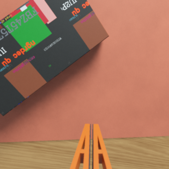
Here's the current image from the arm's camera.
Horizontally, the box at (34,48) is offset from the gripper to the left.
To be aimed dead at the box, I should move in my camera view up.
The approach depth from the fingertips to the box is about 78 millimetres.
